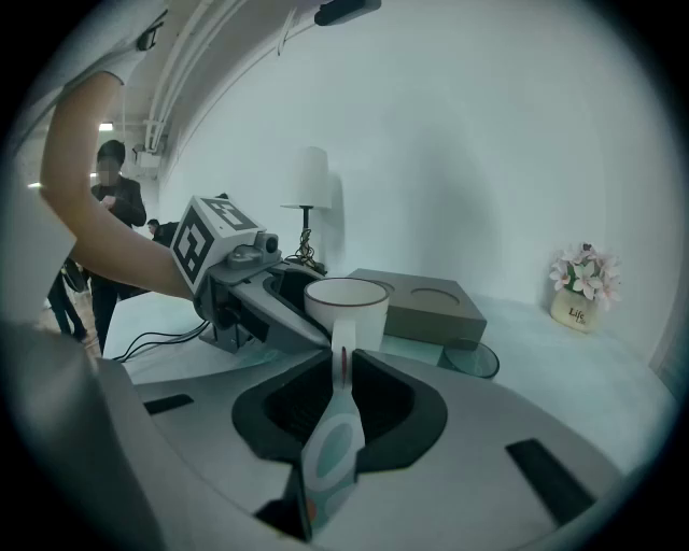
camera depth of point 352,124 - 415 mm
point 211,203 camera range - 123 mm
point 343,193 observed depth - 493 mm
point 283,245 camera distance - 657 mm
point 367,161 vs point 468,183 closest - Point 468,183
